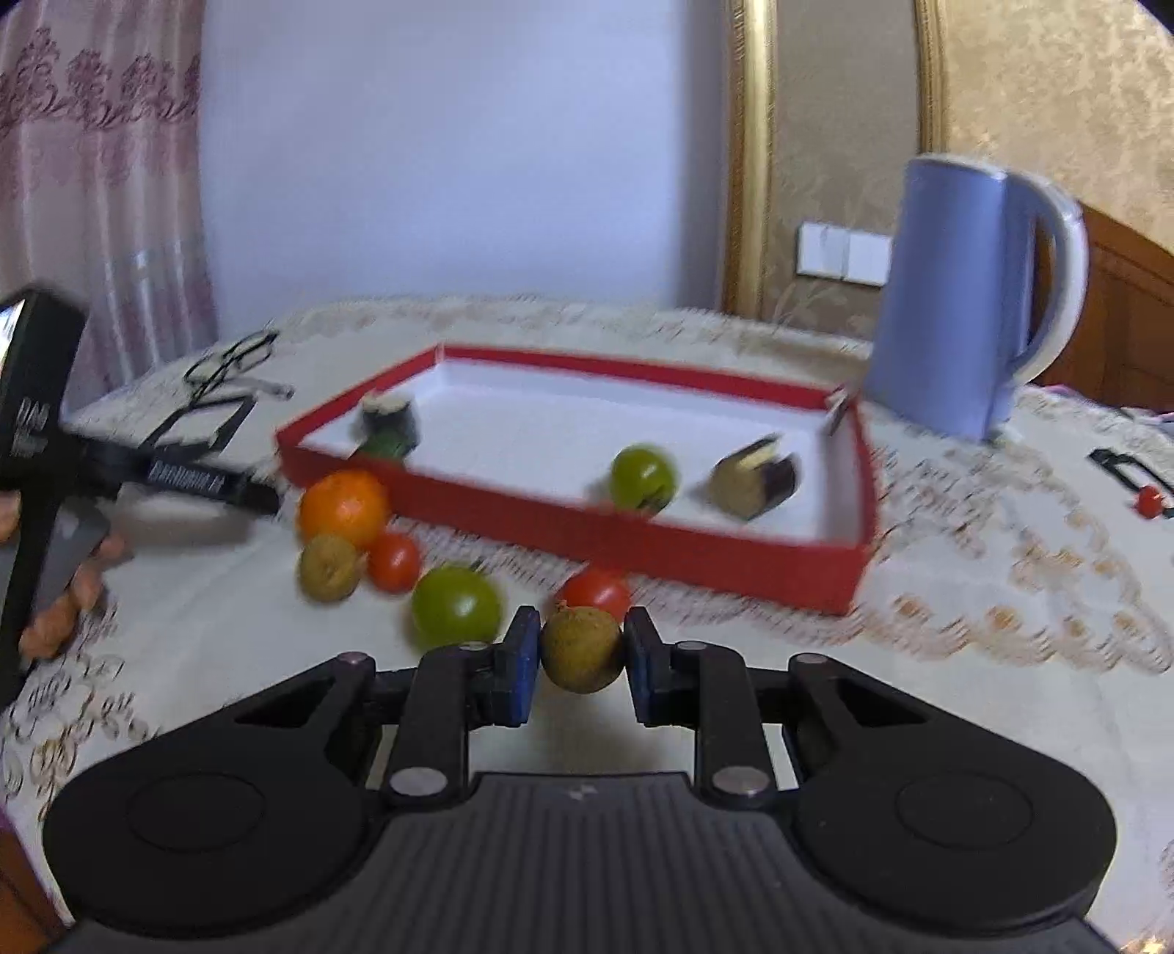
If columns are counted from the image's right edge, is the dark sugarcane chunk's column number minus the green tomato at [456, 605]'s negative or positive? Negative.
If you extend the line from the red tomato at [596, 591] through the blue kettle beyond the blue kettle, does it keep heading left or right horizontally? Right.
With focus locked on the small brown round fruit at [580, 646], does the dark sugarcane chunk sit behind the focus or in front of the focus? Behind the focus.
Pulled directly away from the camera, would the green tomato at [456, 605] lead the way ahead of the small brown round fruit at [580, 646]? Yes.
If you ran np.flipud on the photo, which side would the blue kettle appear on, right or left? Right.
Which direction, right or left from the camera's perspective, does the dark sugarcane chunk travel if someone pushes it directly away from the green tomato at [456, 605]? Right.
